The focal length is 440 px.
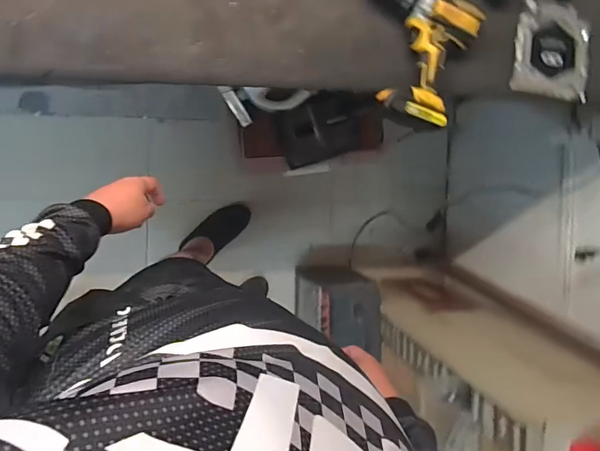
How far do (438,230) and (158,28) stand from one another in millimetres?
1309

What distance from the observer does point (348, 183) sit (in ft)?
4.901

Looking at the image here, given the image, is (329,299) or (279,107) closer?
(279,107)

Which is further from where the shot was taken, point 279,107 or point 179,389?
point 279,107

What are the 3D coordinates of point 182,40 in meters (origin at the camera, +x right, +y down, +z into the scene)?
(-0.180, -0.282, 0.648)

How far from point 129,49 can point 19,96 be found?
84.7 cm

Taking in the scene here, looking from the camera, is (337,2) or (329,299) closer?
(337,2)

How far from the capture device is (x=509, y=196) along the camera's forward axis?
132.3 centimetres

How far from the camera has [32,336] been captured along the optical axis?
1.246 ft

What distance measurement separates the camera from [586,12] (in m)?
0.829

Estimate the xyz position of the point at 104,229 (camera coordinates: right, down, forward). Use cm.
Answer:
(-25.0, 0.4, 55.5)

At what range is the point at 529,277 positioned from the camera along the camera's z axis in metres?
1.242

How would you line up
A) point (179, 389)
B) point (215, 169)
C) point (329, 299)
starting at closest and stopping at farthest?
point (179, 389) < point (329, 299) < point (215, 169)

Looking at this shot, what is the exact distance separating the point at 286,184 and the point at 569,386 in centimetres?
92.5

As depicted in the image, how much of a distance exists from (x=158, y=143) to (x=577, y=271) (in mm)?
1201

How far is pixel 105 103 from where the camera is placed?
1.313 metres

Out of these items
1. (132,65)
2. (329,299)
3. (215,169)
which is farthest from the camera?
(215,169)

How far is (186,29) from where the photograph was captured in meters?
0.644

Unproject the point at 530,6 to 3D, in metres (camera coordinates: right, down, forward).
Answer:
(0.388, -0.372, 0.743)

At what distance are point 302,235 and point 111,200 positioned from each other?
97.6cm

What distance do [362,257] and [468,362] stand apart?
55.8 cm

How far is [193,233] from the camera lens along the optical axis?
4.583 feet

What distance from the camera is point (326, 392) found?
1.066 feet
